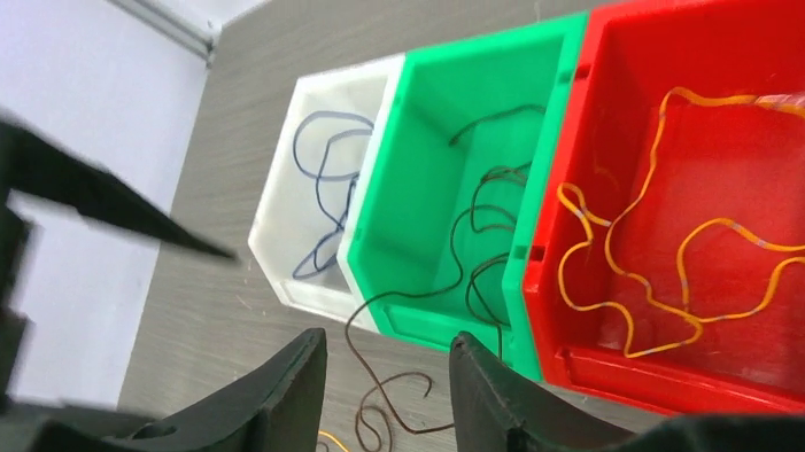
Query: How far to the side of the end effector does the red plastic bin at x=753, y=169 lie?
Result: 18.0 cm to the right
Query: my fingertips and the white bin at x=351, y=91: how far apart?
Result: 27.0 cm
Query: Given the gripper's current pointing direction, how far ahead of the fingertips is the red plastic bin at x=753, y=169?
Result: 11.5 cm
